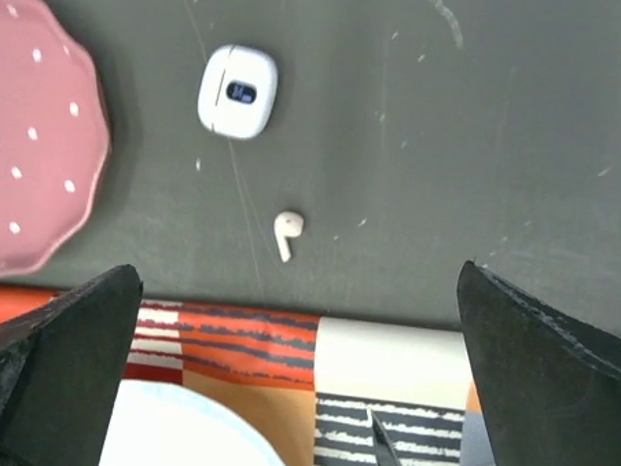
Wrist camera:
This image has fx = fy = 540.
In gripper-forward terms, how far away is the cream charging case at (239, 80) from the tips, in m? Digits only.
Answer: 0.182
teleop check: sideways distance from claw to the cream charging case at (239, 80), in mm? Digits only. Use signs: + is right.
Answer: -39
